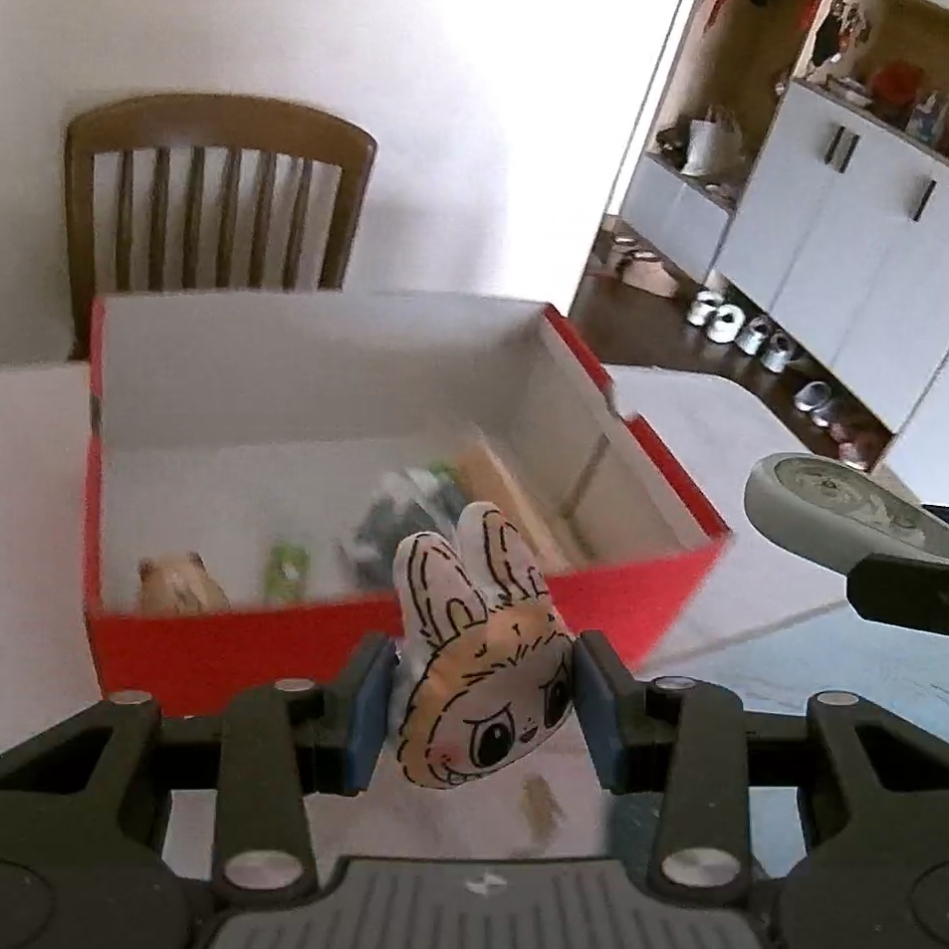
How long would the bunny-face plush at pixel (488, 650) be if I held it up to a ruler? Round it. Write numbers in words.
Answer: Six centimetres.
Could you tell me the width of the bunny-face plush at pixel (488, 650)? Round it. Write numbers in words.
Answer: Three centimetres.
How far back from the lens is the red box at pixel (250, 421)? Round it. Write numbers in words.
Answer: Forty-four centimetres.
Distance of the bunny-face plush at pixel (488, 650) from the lens? Round it. Write numbers in words.
Answer: Fourteen centimetres.
Quick check: how far is the red box at pixel (250, 421) from the bunny-face plush at pixel (488, 650)? Round it. Write numbers in words.
Answer: Thirty-four centimetres.
